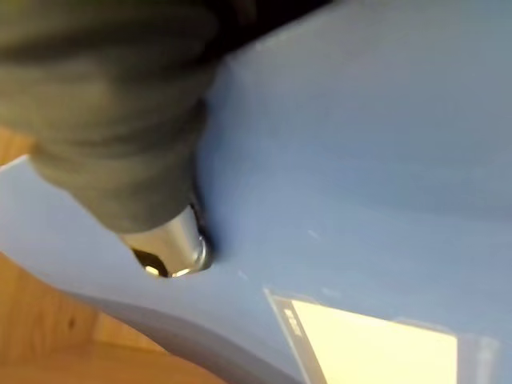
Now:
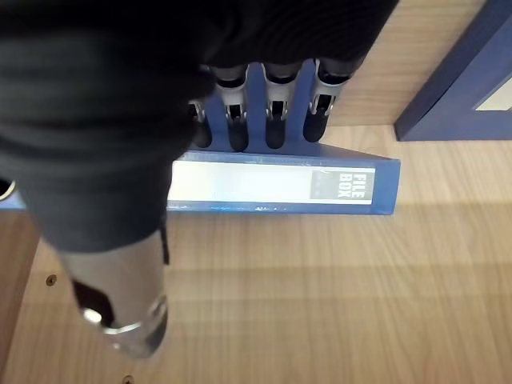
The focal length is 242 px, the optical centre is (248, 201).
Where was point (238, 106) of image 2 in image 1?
moved
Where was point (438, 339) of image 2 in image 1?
hidden
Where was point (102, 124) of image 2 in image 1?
on the gripper
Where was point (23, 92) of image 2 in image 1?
on the gripper
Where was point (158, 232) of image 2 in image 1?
on the gripper
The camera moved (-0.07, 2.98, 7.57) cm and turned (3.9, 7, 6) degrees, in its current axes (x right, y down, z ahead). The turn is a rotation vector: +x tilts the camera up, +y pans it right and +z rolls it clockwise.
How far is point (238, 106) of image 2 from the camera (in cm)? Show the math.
Match in image 1: it moved, so can't triangulate
Estimated depth ≈ 14.3 cm
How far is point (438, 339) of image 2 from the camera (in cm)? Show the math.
Match in image 1: hidden, so can't triangulate
Estimated depth ≈ 28.8 cm
